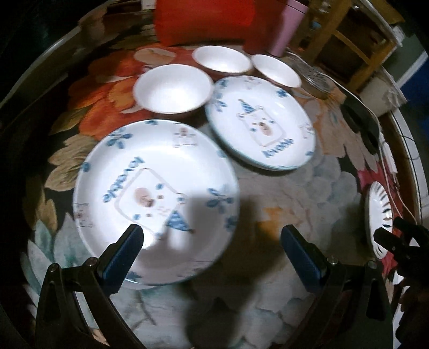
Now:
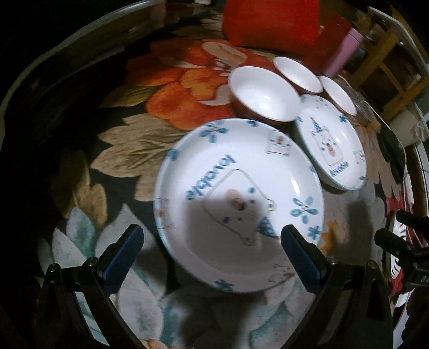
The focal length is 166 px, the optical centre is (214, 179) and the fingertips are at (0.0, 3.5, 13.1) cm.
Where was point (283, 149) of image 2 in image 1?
[190, 140]
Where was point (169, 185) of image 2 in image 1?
[86, 192]
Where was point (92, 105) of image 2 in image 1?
[44, 134]
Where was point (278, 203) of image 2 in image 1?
[190, 195]
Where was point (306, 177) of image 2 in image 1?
[219, 163]
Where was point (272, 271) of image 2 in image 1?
[183, 266]
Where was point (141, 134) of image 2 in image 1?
[76, 152]
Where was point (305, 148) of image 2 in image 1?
[215, 134]
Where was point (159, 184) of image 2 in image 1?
[76, 192]
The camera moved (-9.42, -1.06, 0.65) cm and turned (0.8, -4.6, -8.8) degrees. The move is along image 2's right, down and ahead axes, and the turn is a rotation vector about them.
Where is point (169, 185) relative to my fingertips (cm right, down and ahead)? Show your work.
In image 1: (86, 192)
Lens distortion: too large to triangulate
Depth by eye ≈ 15.7 cm
Right of the camera = (x − centre x) × depth ÷ focal length = (169 − 214) × 15.7 ÷ 166 = -4.3 cm
Down from the camera = (y − centre y) × depth ÷ focal length = (185 − 179) × 15.7 ÷ 166 = 0.6 cm
From the fingertips = (right, down, depth) − fingertips = (-4.3, 0.6, 15.7) − (0.0, 3.5, 13.1) = (-4.3, -2.9, 2.6) cm
Is that point where the fingertips would close? no
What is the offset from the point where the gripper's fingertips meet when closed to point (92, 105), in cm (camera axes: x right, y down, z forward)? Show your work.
In image 1: (44, 134)
Lens distortion: too large to triangulate
Depth by eye ≈ 19.4 cm
Right of the camera ≈ -19.6 cm
Down from the camera ≈ -12.0 cm
From the fingertips = (right, down, depth) − fingertips = (-19.6, -12.0, 19.4) − (0.0, 3.5, 13.1) = (-19.6, -15.5, 6.3) cm
Is that point where the fingertips would close? no
